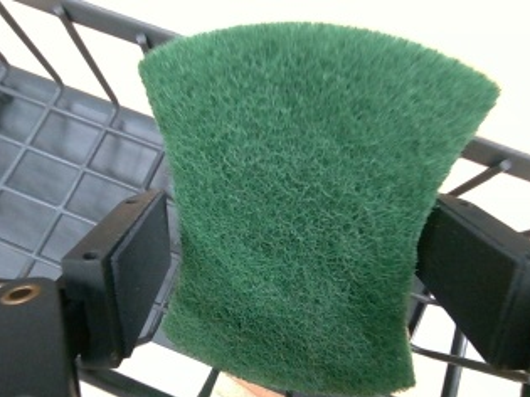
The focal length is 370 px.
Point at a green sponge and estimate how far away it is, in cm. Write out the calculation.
Position in the image: (320, 116)
Endpoints: (233, 372), (334, 25)
Size in the image = √((334 - 233)² + (372 - 25)²) = 361 px
Actual size ≈ 8.2 cm
Depth = focal length × actual size / size in the image = 370 × 8.2 / 361 = 8.4 cm
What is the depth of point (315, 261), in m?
0.090
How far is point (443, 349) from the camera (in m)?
0.179
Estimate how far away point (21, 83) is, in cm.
16.8
